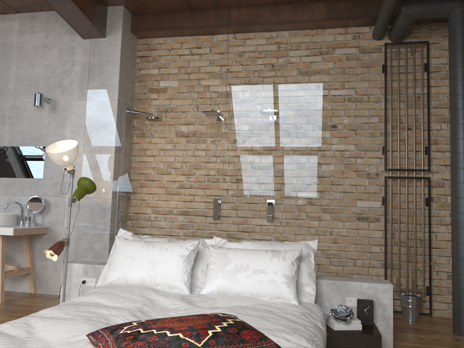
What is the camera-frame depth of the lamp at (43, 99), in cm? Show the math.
Edges: (34, 100), (51, 100)
True span parallel to the image plane ≈ 20.0 cm
Apparent span = 51 − 34 = 17 px
Focal length ≈ 400 px
Distance = focal length × true span / apparent span = 400 × 20.0 / 17 = 470.6 cm
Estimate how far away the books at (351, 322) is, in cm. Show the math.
Edges: (326, 320), (360, 320)
True span parallel to the image plane ≈ 24.7 cm
Apparent span = 360 − 326 = 34 px
Distance = focal length × true span / apparent span = 400 × 24.7 / 34 = 290.6 cm
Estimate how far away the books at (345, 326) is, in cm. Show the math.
Edges: (326, 322), (362, 325)
True span parallel to the image plane ≈ 26.3 cm
Apparent span = √((362 − 326)² + (325 − 322)²) = 36 px
Distance = focal length × true span / apparent span = 400 × 26.3 / 36 = 292.2 cm
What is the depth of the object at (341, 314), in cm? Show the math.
Edges: (329, 314), (353, 313)
True span parallel to the image plane ≈ 17.5 cm
Apparent span = √((353 − 329)² + (314 − 313)²) = 24 px
Distance = focal length × true span / apparent span = 400 × 17.5 / 24 = 291.7 cm
